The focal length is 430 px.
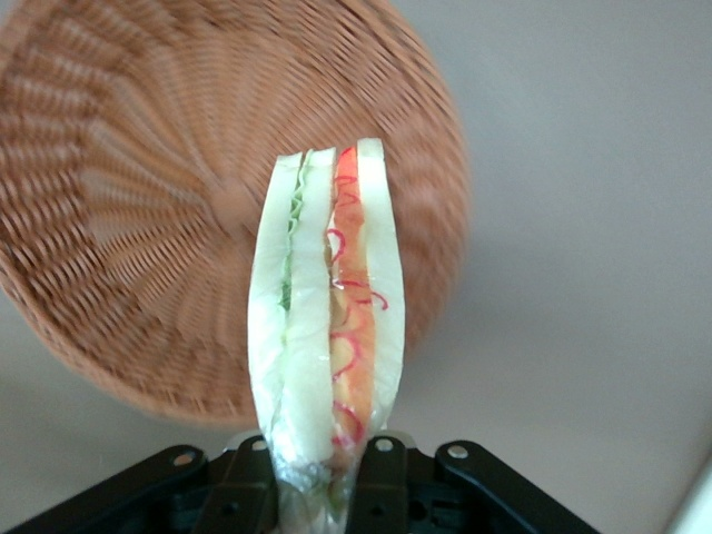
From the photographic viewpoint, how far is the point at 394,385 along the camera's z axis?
0.121 meters

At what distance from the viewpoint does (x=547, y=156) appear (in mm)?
285

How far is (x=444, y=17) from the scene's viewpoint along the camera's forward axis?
0.267 m

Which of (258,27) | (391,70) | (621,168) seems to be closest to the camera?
(391,70)

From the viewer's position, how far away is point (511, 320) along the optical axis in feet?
1.037

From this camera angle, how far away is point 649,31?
0.865 feet

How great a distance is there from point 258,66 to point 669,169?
10.86 inches

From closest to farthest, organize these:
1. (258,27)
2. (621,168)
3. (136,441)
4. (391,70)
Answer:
(391,70) < (258,27) < (621,168) < (136,441)

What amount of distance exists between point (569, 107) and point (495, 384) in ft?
0.662

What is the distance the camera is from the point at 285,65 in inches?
10.54

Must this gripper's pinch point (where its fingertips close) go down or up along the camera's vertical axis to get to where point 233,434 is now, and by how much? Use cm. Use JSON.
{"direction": "down", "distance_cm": 8.0}

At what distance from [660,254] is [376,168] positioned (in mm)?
241

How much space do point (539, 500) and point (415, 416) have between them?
254mm

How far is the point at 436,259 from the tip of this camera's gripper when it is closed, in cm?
12.7

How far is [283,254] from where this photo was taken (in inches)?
5.59

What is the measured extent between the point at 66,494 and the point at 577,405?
1.434ft

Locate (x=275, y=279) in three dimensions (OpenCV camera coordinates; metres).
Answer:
(-0.026, 0.002, 0.135)

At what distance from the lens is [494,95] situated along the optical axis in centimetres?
27.7

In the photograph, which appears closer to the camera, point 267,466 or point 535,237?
point 267,466

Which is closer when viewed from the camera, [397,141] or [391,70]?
[391,70]

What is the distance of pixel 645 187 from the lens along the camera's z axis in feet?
0.944

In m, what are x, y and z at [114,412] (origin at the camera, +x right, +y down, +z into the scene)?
(-0.201, 0.114, 0.352)

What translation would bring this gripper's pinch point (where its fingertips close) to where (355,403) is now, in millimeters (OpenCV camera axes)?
(11, -19, -51)

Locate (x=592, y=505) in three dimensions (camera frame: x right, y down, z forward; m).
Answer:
(0.194, 0.193, 0.356)

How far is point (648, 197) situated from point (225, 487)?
31.3 cm

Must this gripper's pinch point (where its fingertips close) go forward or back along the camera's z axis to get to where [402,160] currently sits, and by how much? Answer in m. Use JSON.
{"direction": "forward", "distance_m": 0.110}
